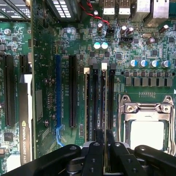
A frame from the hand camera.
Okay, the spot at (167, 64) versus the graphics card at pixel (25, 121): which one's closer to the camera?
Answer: graphics card at pixel (25, 121)
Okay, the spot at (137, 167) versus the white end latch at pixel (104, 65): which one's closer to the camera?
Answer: spot at (137, 167)
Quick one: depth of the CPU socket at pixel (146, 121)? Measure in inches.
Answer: 7.1
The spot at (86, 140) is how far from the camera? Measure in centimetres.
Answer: 17.5
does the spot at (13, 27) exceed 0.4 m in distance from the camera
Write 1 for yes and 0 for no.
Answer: 0
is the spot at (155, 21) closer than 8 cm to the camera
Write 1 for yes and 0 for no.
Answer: 0
